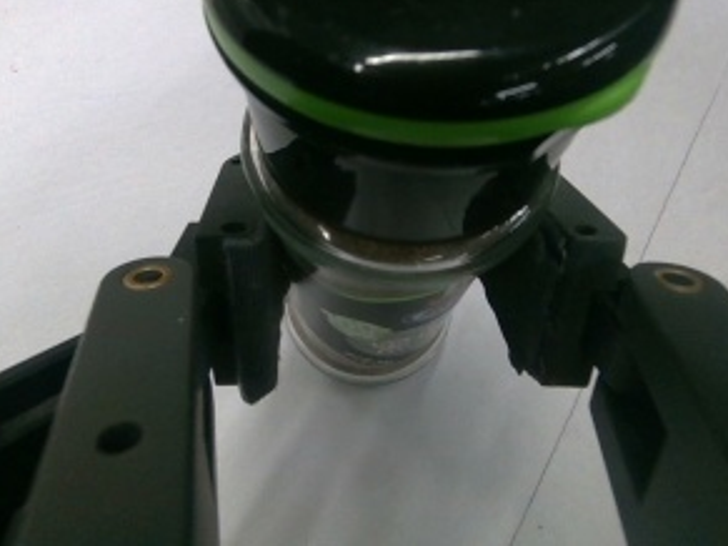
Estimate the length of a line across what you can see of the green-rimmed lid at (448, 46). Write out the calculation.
Real span ≈ 3.5 cm
Opposite edges: (218, 46), (654, 46)
Span in pixels = 654 - 218 = 436 px
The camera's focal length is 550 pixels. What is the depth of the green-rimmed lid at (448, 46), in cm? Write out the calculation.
Distance from the camera = focal length * real span / span in pixels = 550 * 3.5 / 436 = 4.4 cm
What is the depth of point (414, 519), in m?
0.124
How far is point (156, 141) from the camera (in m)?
0.164
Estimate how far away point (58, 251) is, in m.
0.149
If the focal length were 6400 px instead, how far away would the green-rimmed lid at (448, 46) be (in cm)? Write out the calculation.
Distance from the camera = focal length * real span / span in pixels = 6400 * 3.5 / 436 = 51.4 cm
